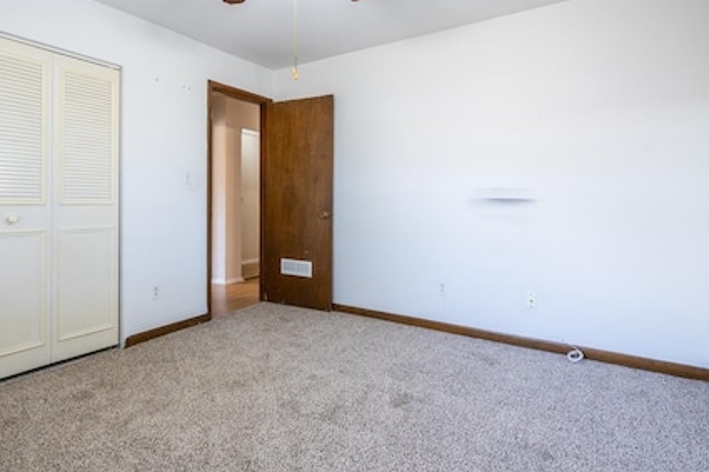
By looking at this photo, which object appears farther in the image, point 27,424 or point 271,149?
point 271,149

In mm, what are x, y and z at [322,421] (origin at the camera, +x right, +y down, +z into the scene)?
(-180, 900, 2030)

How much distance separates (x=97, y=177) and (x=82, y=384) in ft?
4.58

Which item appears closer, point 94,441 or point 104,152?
point 94,441

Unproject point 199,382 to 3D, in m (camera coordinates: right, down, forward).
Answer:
(-0.95, 0.87, 2.34)

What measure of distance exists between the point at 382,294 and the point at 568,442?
197cm

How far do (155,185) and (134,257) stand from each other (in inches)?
23.8

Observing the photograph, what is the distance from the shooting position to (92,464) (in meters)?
1.56

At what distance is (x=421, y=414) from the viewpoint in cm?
218

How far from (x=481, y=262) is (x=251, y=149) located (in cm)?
386

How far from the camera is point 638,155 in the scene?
2915 mm

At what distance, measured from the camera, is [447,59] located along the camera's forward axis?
3395 mm

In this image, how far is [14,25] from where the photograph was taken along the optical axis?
2081 millimetres

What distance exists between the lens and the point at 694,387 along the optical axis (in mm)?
2730

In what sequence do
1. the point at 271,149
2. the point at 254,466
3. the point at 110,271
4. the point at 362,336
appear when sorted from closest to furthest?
the point at 254,466, the point at 110,271, the point at 362,336, the point at 271,149

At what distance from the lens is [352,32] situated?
131 inches

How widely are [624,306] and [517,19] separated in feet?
7.15

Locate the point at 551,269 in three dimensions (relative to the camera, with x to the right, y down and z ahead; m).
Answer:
(1.39, 0.22, 3.20)

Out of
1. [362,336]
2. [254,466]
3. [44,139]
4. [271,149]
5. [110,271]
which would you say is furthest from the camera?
[271,149]

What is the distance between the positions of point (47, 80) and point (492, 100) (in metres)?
3.23

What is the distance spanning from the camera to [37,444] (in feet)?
5.41

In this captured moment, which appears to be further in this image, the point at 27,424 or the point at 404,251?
the point at 404,251

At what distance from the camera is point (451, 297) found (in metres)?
3.53
